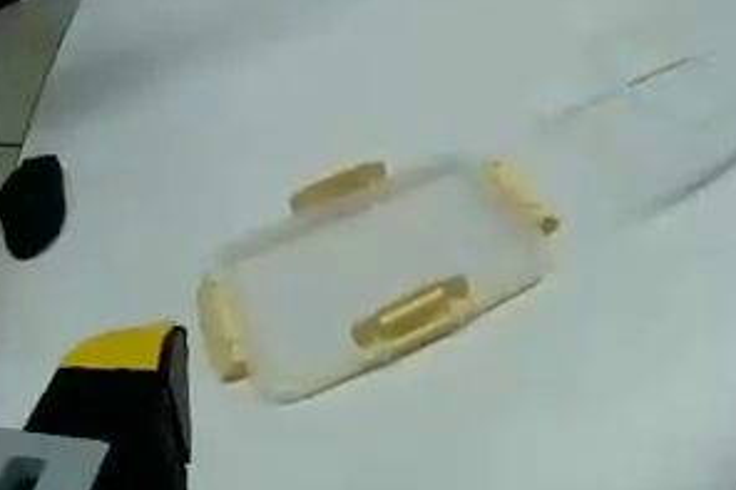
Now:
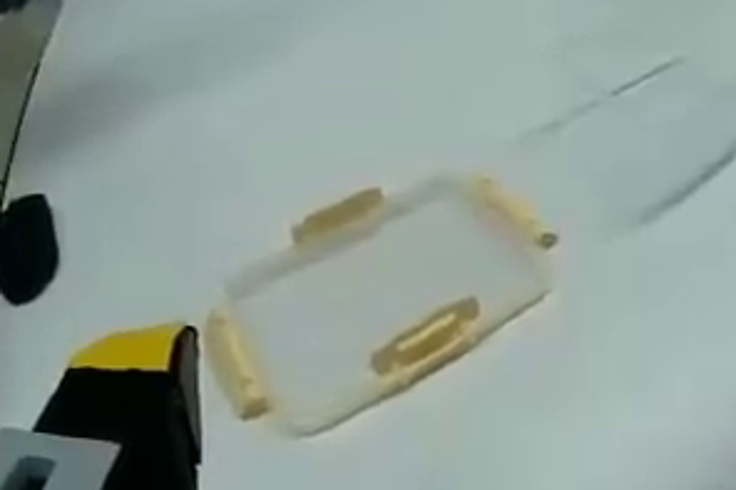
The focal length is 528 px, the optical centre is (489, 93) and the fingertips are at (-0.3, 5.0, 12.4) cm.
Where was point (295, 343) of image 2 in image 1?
[284, 311]
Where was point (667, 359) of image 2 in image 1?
[663, 353]
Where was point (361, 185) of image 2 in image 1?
[364, 158]
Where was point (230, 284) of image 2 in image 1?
[224, 249]
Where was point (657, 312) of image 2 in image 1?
[657, 304]
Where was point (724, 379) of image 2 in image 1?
[726, 379]
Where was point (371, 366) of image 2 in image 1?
[352, 337]
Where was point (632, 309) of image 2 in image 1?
[631, 300]
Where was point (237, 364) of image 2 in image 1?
[224, 326]
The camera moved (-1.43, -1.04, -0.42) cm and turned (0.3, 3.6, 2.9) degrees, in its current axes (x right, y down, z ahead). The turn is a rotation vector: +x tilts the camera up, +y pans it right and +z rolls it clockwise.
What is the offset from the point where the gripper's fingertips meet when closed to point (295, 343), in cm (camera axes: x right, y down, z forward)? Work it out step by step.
Match in image 1: (284, 311)
Lens distortion: too large to triangulate
Depth by eye ≈ 24.6 cm
Right of the camera ≈ -10.4 cm
Down from the camera ≈ 13.4 cm
From the fingertips = (right, down, depth) - fingertips = (-10.4, 13.4, 24.6) - (-0.3, 5.0, 12.4) = (-10.1, 8.4, 12.2) cm
Would closing now pinch that exact spot? no
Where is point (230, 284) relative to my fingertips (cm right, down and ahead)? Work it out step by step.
Match in image 1: (224, 249)
Lens distortion: too large to triangulate
Depth by eye ≈ 27.4 cm
Right of the camera ≈ -15.5 cm
Down from the camera ≈ 11.5 cm
From the fingertips = (right, down, depth) - fingertips = (-15.5, 11.5, 27.4) - (-0.3, 5.0, 12.4) = (-15.2, 6.5, 15.0) cm
Would closing now pinch that exact spot? no
